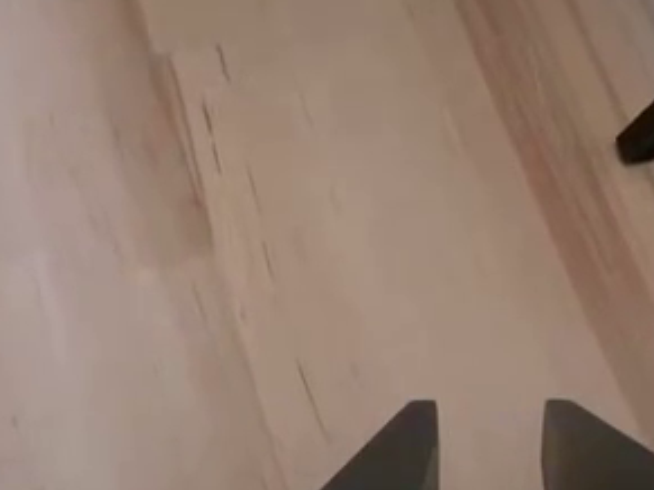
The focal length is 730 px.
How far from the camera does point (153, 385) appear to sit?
208 millimetres

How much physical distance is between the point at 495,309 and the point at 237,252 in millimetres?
83

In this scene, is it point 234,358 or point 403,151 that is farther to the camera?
point 403,151

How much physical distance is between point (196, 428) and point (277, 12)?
148mm

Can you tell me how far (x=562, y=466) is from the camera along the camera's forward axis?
88mm

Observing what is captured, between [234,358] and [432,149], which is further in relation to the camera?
[432,149]

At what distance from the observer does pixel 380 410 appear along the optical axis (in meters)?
0.212

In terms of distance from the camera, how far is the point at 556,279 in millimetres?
237

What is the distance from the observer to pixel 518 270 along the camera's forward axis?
236 mm

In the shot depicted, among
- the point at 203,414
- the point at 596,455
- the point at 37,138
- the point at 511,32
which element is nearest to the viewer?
the point at 596,455

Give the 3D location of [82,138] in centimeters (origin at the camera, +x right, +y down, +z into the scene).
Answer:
(-7.3, -3.2, 23.8)

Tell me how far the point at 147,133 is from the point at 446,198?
0.097m

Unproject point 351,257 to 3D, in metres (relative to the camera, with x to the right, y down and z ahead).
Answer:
(0.009, 0.004, 0.232)

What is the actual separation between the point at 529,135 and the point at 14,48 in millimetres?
171

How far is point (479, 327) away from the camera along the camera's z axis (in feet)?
0.743

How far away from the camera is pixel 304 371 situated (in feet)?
0.704

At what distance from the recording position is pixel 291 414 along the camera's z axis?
0.685 ft

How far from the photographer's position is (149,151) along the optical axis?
9.42 inches

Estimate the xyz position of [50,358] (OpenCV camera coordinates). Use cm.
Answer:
(-7.4, 3.1, 20.9)

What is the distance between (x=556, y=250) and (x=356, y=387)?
8.5 cm

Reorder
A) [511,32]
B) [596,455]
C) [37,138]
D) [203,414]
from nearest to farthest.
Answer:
[596,455] < [203,414] < [37,138] < [511,32]

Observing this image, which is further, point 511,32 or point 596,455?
point 511,32

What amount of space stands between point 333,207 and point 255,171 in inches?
1.08
